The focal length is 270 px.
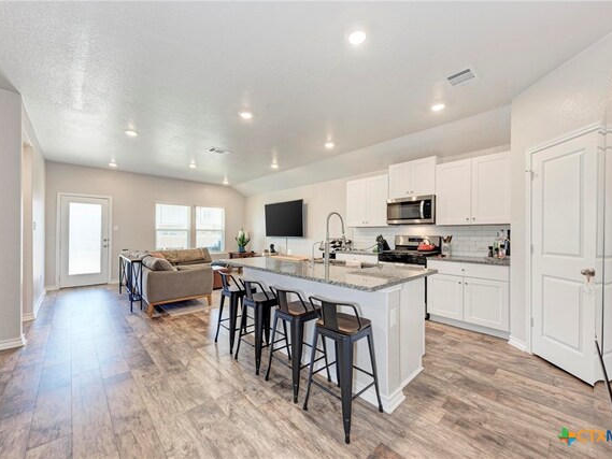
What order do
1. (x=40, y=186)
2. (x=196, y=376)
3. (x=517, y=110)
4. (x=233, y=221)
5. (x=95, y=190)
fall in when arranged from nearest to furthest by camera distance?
(x=196, y=376) < (x=517, y=110) < (x=40, y=186) < (x=95, y=190) < (x=233, y=221)

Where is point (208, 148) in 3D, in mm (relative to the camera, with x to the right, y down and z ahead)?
(-1722, -1423, 4745)

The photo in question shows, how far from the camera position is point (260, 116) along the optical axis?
11.2 feet

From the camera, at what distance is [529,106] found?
8.97ft

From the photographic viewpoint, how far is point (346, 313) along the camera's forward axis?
2136 millimetres

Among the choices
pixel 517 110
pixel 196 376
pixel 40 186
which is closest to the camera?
pixel 196 376

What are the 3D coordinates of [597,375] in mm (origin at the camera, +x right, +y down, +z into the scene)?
(964, 483, 895)

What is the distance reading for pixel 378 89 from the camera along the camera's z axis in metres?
2.73

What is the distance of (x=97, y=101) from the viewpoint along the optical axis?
3004 millimetres

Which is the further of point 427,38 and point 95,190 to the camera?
point 95,190

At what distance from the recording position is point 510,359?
265 centimetres

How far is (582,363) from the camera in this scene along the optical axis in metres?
2.21

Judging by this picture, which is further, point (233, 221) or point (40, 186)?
point (233, 221)

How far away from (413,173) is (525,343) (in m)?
2.56

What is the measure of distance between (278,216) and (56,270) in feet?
16.3

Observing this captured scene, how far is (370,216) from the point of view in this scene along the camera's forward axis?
16.1ft

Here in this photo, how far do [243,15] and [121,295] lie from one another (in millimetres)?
5474

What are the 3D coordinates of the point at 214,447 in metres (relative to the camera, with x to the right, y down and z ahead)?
(-0.53, 1.27, 1.57)

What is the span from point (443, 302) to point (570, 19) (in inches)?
117

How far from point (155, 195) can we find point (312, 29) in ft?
21.5

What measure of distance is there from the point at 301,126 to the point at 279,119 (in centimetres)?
36

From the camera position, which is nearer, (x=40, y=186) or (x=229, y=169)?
(x=40, y=186)

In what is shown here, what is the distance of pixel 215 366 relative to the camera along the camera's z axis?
2532 mm
